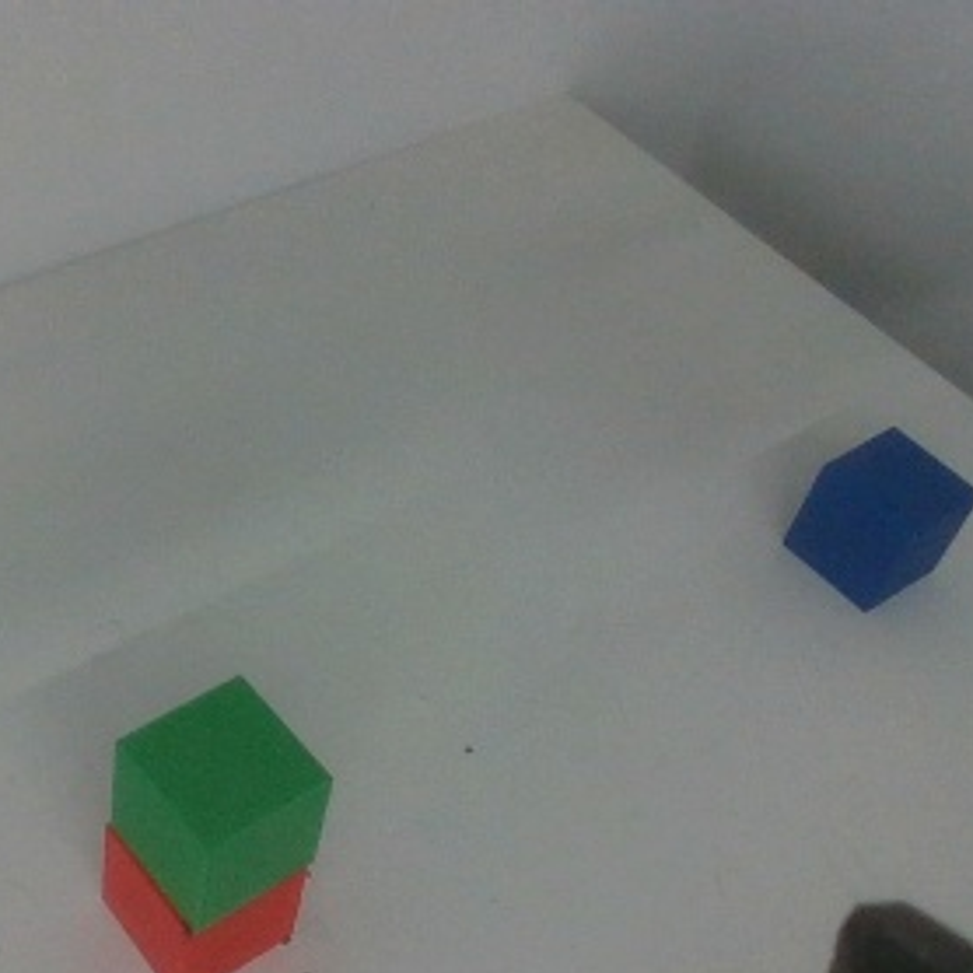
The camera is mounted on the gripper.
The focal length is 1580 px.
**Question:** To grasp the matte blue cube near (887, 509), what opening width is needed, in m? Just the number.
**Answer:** 0.062

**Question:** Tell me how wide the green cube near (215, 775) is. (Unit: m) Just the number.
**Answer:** 0.067

